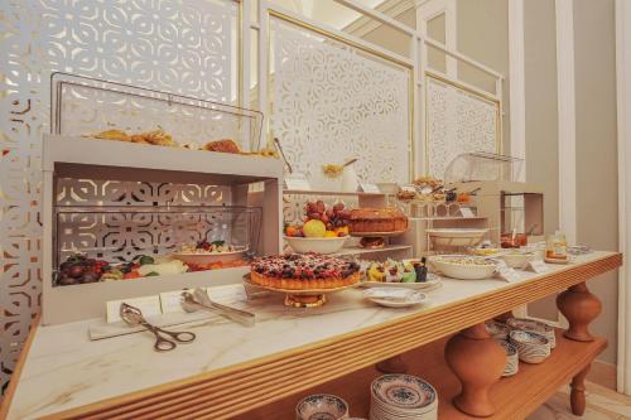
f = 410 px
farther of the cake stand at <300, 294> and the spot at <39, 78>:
The spot at <39, 78>
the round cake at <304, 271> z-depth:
3 feet
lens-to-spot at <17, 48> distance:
4 feet
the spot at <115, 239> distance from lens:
4 feet
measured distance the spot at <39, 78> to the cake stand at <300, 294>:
3 feet
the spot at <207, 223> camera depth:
5 feet
